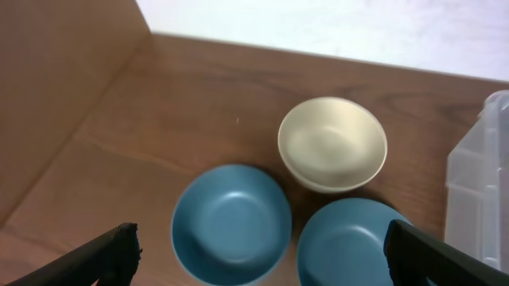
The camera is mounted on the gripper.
What's the horizontal offset of the container seen at (478, 160) from the tool tip in this view? No need to be exact.
29 cm to the right
how far do I still have to push forward to be even with the container seen at (478, 160)
No need to be exact.
around 22 cm
